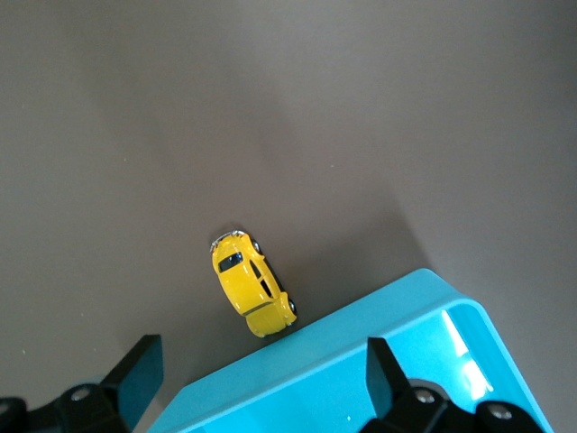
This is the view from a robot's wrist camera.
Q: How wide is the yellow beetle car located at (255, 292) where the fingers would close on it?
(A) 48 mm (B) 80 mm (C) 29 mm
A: A
